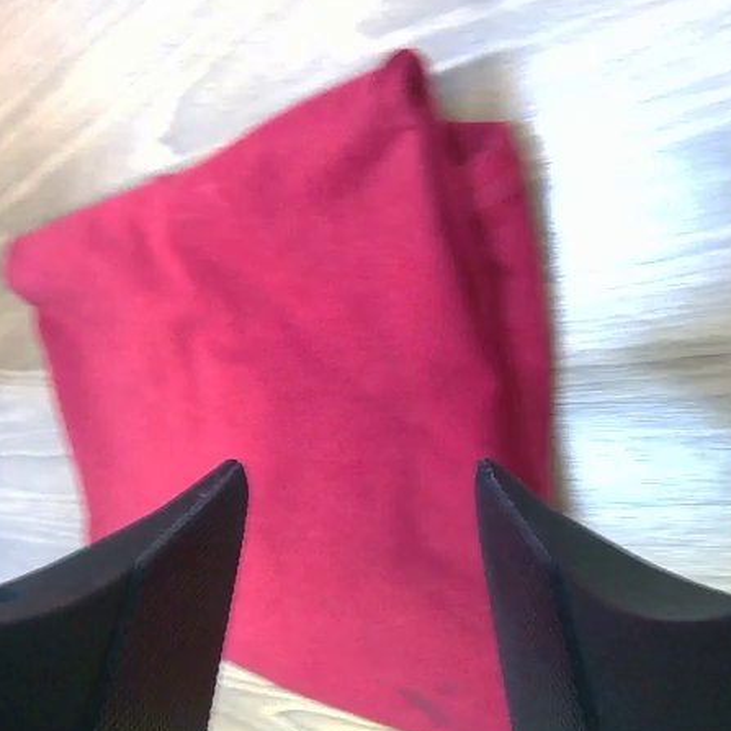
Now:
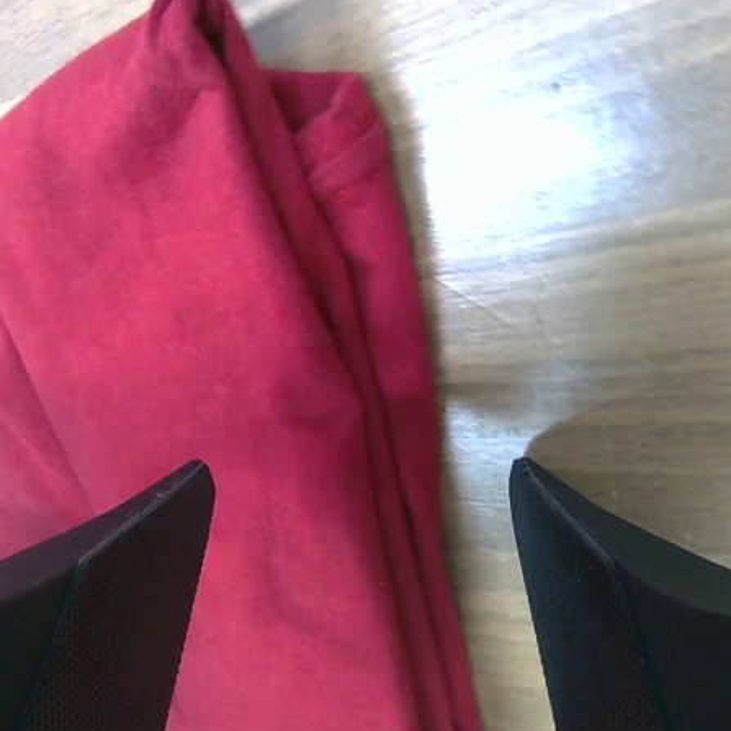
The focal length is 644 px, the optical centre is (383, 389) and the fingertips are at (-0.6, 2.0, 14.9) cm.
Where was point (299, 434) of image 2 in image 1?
[439, 405]
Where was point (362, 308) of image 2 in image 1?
[501, 303]
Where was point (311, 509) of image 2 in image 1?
[450, 467]
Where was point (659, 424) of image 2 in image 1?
out of view
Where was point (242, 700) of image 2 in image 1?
[371, 642]
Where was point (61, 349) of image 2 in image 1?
[242, 341]
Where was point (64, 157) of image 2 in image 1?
[284, 178]
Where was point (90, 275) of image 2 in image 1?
[281, 271]
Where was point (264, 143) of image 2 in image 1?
[441, 171]
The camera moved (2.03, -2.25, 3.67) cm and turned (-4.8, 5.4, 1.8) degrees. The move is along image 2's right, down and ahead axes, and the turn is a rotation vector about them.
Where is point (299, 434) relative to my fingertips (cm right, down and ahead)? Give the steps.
Same point in image 1: (439, 405)
Lens distortion: small
With the camera's turn undone = (439, 405) rotated by (4.8, -5.4, -1.8) degrees = (378, 350)
Parallax in y = 350 - 434 = -84 px
Pixels from centre = 350 - 389 = -39 px
Depth = (focal length · move down - pixels from centre · move ahead) / parallax = (644 · (-2.25) - (-39) · 3.67) / (-84) = (-1449 - (-143.13)) / (-84) = -1305.87 / (-84) = 15.5 cm
Right of the camera = (x - centre x) · depth / focal length = (299 - 383) · 15.5 / 644 = -2.0 cm
Down from the camera = (y - centre y) · depth / focal length = (434 - 389) · 15.5 / 644 = 1.1 cm
From the fingertips = (right, down, depth) - fingertips = (-2.0, 1.1, 15.5) - (-0.6, 2.0, 14.9) = (-1.4, -0.9, 0.6) cm
Would closing now pinch that exact spot? maybe
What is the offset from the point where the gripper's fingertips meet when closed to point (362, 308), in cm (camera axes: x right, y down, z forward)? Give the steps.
Same point in image 1: (501, 303)
Lens distortion: small
With the camera's turn undone = (501, 303) rotated by (4.8, -5.4, -1.8) degrees = (437, 246)
Parallax in x = 437 - 362 = 75 px
Pixels from centre = 437 - 383 = 54 px
Depth = (focal length · move right - pixels from centre · move ahead) / parallax = (644 · 2.03 - 54 · 3.67) / 75 = (1307.32 - 198.18) / 75 = 1109.14 / 75 = 14.8 cm
Right of the camera = (x - centre x) · depth / focal length = (362 - 383) · 14.8 / 644 = -0.5 cm
Down from the camera = (y - centre y) · depth / focal length = (308 - 389) · 14.8 / 644 = -1.9 cm
From the fingertips = (right, down, depth) - fingertips = (-0.5, -1.9, 14.8) - (-0.6, 2.0, 14.9) = (0.1, -3.9, -0.1) cm
Would closing now pinch that exact spot? no
